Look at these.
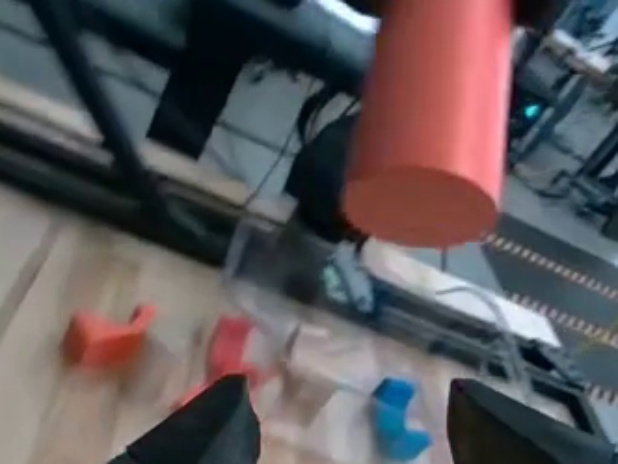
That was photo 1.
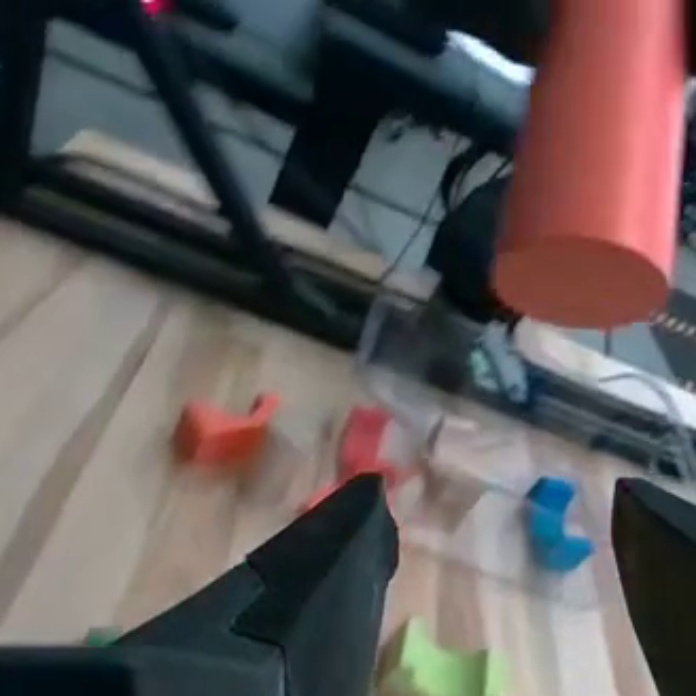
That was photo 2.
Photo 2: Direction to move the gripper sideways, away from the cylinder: left.
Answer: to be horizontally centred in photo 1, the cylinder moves left.
